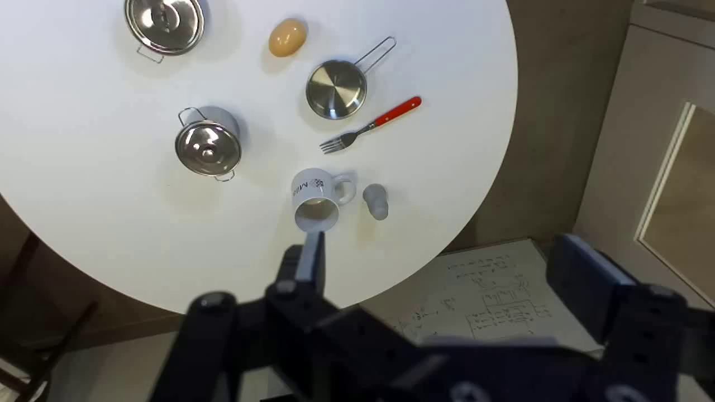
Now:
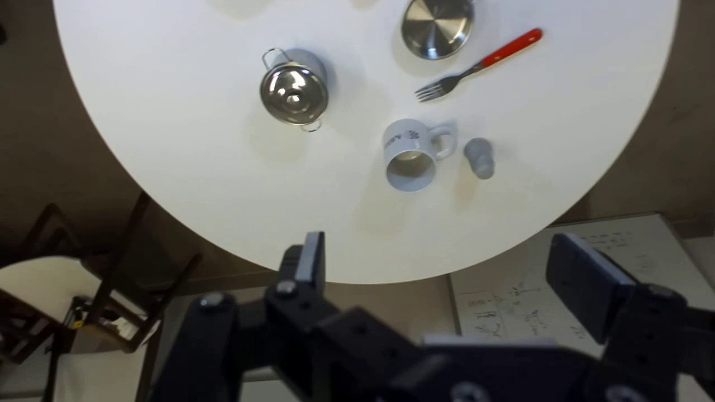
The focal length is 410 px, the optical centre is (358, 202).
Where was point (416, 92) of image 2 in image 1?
[321, 145]
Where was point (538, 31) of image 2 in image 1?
[418, 98]
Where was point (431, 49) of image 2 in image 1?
[332, 110]
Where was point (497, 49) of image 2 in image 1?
[386, 111]
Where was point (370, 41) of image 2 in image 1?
[278, 102]
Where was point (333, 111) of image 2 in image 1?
[245, 163]
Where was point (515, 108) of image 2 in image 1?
[404, 159]
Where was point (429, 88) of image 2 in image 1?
[332, 142]
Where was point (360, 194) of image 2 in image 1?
[272, 236]
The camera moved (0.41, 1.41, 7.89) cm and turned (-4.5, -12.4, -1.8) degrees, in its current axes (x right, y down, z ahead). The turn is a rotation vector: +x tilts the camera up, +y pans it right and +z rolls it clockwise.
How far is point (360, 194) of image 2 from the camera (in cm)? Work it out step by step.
Match in image 1: (272, 236)
Lens distortion: small
With the camera's turn undone = (272, 236) rotated by (4.5, 12.4, 1.8) degrees = (362, 202)
Disparity in y = 202 - 194 = 8 px, too small to triangulate
Depth: about 75.1 cm
